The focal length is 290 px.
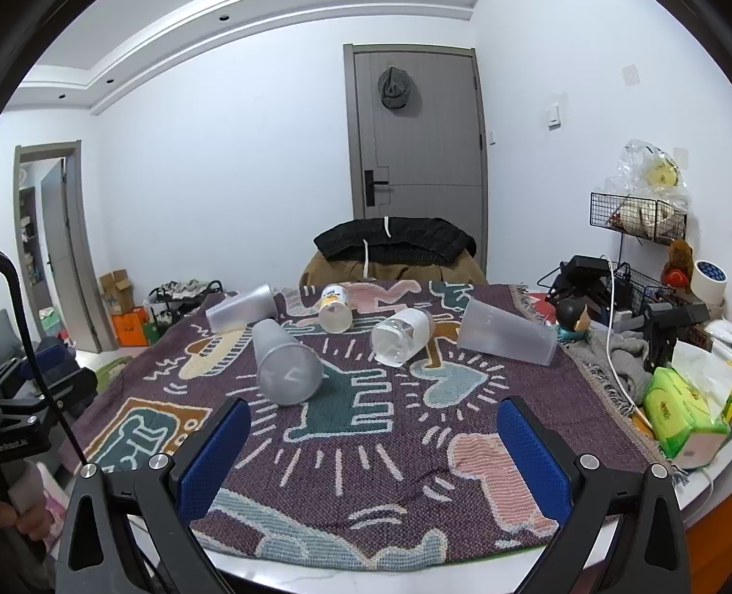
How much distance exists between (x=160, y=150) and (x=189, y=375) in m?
2.189

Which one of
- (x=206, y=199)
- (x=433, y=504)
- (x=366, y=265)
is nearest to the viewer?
(x=433, y=504)

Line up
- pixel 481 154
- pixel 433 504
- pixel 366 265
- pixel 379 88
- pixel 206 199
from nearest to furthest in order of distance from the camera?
1. pixel 433 504
2. pixel 366 265
3. pixel 379 88
4. pixel 481 154
5. pixel 206 199

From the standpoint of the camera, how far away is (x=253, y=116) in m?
1.611

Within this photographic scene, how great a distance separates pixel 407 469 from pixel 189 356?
0.454m

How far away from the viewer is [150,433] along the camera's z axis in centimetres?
28.7

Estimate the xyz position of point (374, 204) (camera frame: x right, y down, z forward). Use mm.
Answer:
(53, -593, 1811)

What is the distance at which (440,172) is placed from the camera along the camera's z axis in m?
1.725

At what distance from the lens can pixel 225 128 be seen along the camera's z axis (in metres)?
1.632

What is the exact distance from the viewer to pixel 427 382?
15.16 inches

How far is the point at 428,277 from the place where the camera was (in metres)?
0.813

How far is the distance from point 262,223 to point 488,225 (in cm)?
151.6

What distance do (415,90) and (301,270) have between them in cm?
144.5

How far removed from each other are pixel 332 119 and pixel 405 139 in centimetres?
48.4

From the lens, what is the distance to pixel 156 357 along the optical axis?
44.7 centimetres

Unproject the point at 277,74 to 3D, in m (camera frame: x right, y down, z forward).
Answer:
(-0.606, -1.524, 1.503)

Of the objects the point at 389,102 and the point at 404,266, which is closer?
the point at 404,266

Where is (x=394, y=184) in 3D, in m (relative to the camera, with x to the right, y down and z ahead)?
(0.178, -0.718, 1.764)

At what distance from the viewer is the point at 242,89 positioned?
1532 millimetres

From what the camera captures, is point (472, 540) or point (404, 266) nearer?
point (472, 540)

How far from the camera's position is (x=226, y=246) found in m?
1.926

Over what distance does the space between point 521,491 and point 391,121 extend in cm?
191.5

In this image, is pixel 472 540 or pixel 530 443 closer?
pixel 530 443
